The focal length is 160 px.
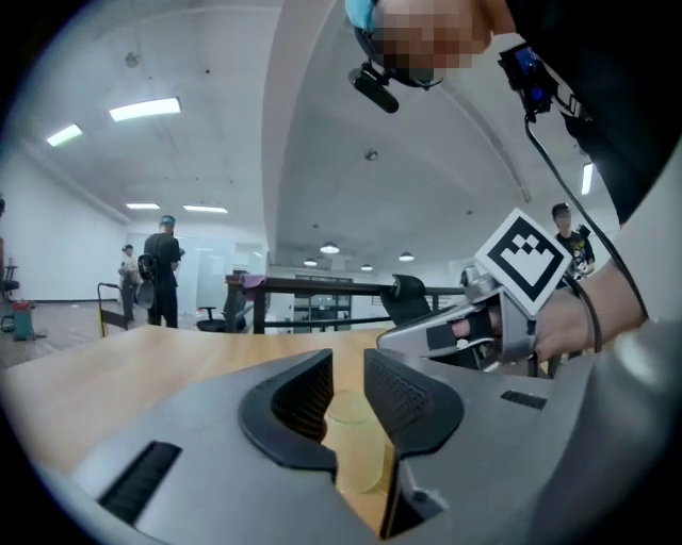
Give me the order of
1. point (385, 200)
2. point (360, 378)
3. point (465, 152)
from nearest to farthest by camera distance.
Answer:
point (360, 378)
point (465, 152)
point (385, 200)

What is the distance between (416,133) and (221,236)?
5842 millimetres

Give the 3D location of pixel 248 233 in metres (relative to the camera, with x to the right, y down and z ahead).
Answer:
(-3.449, -1.366, 5.257)

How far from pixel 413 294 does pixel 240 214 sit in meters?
5.962

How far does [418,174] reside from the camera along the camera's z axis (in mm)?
2935

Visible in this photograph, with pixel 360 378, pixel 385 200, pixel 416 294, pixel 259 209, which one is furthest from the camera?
pixel 259 209

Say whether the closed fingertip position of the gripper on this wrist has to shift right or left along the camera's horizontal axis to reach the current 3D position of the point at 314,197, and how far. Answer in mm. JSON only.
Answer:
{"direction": "left", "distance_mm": 738}

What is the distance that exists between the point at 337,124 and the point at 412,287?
8.960ft

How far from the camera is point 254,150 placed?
259.8cm

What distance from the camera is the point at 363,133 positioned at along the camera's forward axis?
2199 mm

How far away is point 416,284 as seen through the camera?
107.3 centimetres

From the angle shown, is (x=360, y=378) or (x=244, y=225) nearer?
(x=360, y=378)

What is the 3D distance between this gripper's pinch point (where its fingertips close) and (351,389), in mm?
293

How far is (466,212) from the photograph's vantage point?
3824 mm

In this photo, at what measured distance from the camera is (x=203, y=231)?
13.665 ft

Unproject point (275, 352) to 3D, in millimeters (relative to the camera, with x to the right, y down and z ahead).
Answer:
(-229, 274, 480)

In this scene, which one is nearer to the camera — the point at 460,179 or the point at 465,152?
the point at 465,152

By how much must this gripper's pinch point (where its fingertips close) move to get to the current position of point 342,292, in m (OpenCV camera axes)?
(-0.017, 0.082, 0.914)

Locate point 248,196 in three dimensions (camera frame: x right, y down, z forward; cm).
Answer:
(-278.0, -219.5, 405.3)

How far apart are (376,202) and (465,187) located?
2223 mm

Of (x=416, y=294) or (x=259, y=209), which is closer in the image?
(x=416, y=294)

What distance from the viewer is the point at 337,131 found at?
217.2 cm

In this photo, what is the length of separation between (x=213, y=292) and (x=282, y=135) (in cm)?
484.9

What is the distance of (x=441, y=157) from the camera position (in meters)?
2.424

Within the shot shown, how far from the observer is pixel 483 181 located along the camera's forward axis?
2.659 m

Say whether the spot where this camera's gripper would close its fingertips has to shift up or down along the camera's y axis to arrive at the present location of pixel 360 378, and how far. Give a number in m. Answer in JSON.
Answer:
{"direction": "down", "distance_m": 0.220}

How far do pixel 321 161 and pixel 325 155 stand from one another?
15.4cm
